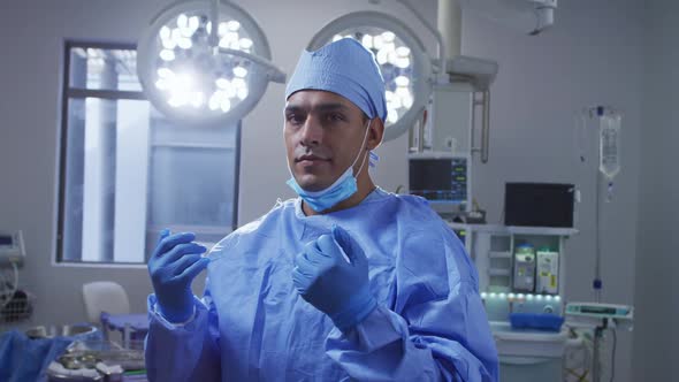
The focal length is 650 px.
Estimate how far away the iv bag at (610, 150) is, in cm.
342.4
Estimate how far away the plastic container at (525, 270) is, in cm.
304.3
